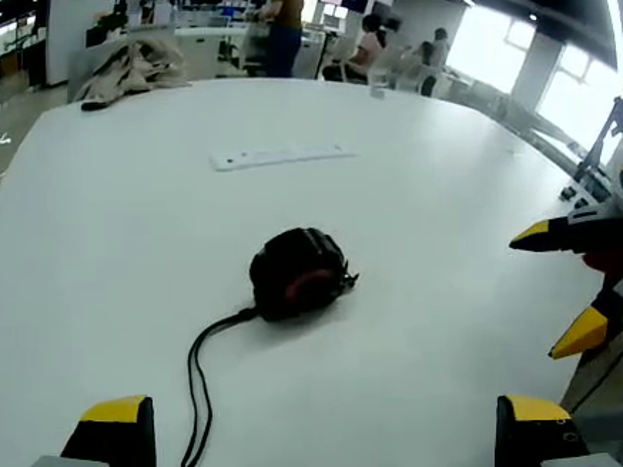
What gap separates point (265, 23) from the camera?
2661 mm

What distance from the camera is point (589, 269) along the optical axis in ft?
1.71

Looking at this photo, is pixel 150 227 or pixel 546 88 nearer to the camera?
pixel 150 227

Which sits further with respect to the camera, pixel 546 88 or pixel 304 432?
pixel 546 88

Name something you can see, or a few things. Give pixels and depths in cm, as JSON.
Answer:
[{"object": "tape measure", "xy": [297, 275], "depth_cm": 24.9}]

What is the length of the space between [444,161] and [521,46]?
502.5 cm

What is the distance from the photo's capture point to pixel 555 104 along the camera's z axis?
3.28 m

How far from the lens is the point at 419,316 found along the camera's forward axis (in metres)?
0.33

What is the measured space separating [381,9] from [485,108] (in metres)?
2.38

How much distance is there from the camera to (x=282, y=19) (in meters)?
2.46

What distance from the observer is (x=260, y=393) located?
0.759 ft

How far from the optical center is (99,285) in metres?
0.27

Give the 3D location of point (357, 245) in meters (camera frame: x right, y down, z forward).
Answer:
(0.060, 0.016, 0.398)

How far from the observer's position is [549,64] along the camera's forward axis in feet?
10.24

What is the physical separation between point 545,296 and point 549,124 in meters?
4.85

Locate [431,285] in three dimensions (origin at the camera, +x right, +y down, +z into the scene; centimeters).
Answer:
(15.5, 6.7, 36.8)

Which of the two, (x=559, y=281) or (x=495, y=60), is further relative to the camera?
(x=495, y=60)

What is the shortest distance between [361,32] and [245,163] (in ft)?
11.81
